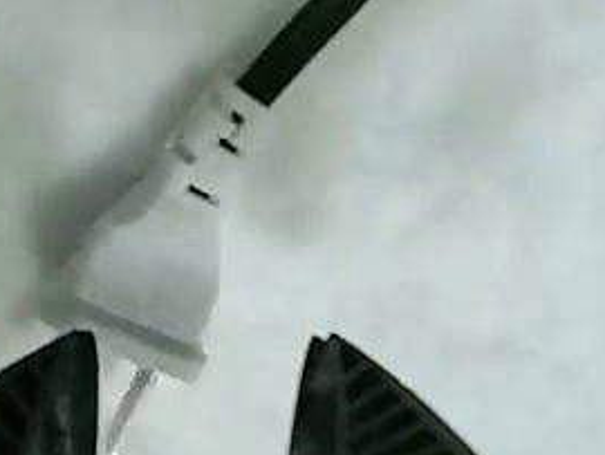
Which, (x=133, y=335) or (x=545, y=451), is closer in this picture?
(x=133, y=335)

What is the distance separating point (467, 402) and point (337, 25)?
0.061 m

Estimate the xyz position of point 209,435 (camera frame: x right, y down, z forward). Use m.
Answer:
(-0.014, 0.031, 0.153)

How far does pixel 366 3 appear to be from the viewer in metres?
0.132

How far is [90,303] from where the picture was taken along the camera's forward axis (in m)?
0.133

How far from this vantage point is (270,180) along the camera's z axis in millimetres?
139

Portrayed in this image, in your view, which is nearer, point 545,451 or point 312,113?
point 312,113

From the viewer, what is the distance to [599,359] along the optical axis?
156mm

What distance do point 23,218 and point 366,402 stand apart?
0.175ft

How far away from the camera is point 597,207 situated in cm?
14.7

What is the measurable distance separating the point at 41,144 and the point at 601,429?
0.093m

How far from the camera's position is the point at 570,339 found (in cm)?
15.5

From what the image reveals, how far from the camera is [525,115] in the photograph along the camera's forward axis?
14.1 centimetres

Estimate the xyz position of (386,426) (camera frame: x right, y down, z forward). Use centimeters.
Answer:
(0.9, 2.1, 11.2)

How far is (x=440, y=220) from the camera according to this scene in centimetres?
14.5

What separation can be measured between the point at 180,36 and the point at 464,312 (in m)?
0.057

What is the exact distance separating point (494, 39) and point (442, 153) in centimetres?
1.6

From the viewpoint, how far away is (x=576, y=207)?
0.147 m

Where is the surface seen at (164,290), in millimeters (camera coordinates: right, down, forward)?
(-18, 8, 135)
